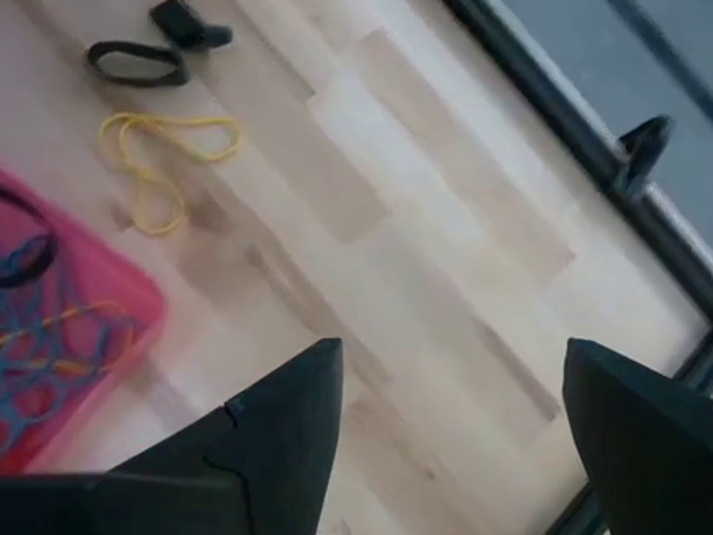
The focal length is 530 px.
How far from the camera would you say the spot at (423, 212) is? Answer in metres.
I'd say 0.372 metres.

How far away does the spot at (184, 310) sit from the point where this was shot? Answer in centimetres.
Around 33.6 centimetres.

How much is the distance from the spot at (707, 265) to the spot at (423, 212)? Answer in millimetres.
Straight line: 224 millimetres.

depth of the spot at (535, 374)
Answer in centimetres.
I'd say 36.2 centimetres.

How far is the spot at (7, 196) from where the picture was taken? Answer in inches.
13.1 inches, roughly.

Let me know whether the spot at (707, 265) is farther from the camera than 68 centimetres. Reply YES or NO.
NO

